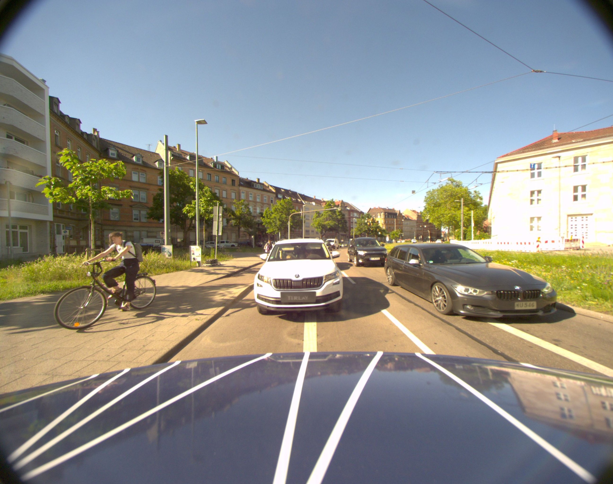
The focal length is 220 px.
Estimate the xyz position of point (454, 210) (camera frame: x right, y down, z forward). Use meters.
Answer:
(38.57, -8.94, 56.38)

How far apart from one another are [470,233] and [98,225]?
6424cm

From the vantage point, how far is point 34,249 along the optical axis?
22969 mm

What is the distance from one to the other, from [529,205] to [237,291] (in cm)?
3910

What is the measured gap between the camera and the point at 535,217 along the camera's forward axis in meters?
28.5

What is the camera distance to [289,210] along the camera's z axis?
45393mm

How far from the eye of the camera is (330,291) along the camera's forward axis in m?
4.04

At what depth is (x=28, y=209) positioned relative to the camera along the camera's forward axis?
69.0 ft

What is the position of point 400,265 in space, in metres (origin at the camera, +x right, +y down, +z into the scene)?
(2.73, 0.64, 6.38)

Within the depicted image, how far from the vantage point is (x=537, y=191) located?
28457 millimetres

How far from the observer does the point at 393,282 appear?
678 cm

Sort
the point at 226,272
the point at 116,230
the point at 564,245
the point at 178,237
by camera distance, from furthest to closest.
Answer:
the point at 178,237, the point at 116,230, the point at 564,245, the point at 226,272

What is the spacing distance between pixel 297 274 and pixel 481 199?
6689 cm

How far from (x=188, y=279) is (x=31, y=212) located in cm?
2577

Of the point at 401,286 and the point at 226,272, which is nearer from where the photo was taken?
the point at 401,286

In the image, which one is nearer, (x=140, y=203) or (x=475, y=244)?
(x=475, y=244)

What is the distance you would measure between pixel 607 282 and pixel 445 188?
57577 mm

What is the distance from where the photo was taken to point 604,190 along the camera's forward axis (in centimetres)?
2487

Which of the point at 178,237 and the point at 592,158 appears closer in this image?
the point at 592,158

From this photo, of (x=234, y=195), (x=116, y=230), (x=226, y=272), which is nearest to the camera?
(x=226, y=272)

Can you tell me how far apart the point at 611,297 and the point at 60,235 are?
137ft

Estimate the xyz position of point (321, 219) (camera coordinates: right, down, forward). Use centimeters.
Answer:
(373, -681, 5809)

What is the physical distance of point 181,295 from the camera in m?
6.62
